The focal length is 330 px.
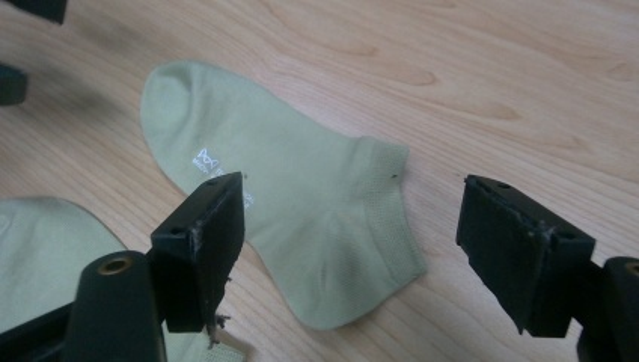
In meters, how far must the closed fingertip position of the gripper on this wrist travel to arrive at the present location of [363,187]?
0.064

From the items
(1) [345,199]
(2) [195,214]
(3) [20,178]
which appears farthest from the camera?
(3) [20,178]

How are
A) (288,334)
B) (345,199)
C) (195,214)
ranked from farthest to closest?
(345,199)
(288,334)
(195,214)

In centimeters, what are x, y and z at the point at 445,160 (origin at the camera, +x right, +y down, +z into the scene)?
(6.9, -1.2, 17.7)

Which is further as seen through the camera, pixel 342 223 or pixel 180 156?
pixel 180 156

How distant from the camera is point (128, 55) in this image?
8.97 inches

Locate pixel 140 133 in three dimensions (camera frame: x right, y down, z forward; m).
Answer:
(-0.110, -0.030, 0.201)

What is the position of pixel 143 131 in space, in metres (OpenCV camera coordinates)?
(-0.107, -0.031, 0.200)

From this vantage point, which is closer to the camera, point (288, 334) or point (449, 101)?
point (288, 334)

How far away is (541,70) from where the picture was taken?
0.196 m

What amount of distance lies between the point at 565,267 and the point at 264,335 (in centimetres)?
12.6

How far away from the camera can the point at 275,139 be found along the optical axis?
0.623ft

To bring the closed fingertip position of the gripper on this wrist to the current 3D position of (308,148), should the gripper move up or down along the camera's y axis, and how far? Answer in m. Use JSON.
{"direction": "up", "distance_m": 0.027}

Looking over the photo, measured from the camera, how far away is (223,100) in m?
0.205

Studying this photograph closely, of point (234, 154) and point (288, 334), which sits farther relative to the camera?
point (234, 154)

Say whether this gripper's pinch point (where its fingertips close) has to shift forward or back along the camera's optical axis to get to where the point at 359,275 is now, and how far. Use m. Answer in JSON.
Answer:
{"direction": "forward", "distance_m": 0.045}

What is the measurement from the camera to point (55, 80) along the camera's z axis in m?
0.223

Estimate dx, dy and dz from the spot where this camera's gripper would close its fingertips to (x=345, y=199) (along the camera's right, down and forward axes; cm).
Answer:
(0.6, 0.1, 6.0)

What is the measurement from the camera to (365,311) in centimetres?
15.1

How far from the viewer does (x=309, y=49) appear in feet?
0.708

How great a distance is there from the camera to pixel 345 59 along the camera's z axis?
0.210 m

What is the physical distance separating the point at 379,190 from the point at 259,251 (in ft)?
0.227

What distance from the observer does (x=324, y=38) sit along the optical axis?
8.61 inches

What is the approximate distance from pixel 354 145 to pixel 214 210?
118 mm

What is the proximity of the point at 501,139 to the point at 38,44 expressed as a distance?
322mm

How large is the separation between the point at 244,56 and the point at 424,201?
0.486 feet

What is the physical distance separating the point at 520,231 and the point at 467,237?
0.021m
